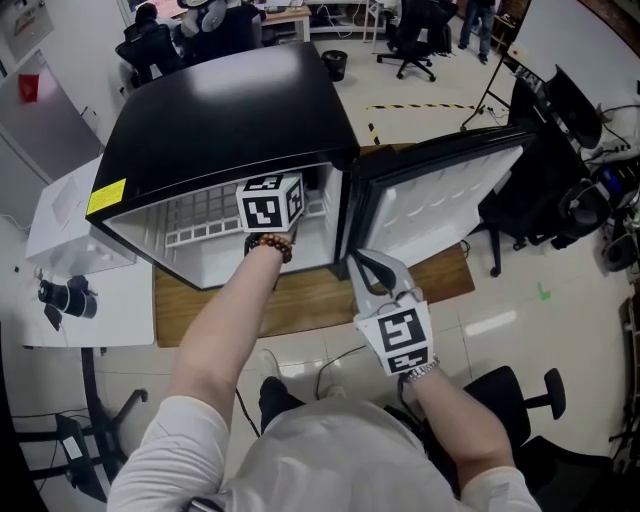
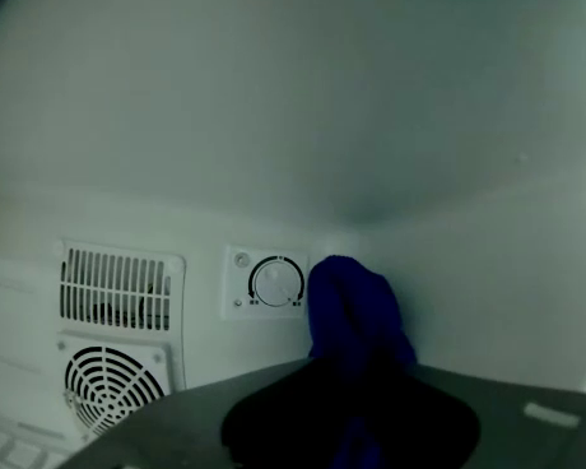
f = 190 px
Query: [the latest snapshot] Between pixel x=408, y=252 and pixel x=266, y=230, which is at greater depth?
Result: It would be pixel x=266, y=230.
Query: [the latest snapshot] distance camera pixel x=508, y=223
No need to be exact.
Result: 5 centimeters from the camera.
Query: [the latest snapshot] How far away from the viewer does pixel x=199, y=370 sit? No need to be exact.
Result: Maybe 12 centimeters.
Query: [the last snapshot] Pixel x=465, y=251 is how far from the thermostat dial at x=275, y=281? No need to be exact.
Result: Just about 13 centimeters.
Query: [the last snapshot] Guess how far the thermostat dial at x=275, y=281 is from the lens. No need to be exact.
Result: It's 15 centimeters away.
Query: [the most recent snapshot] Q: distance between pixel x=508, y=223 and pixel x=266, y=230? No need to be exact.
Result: Best guess: 15 centimeters.
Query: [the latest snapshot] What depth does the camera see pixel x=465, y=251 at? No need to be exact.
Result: I'd estimate 7 centimeters.
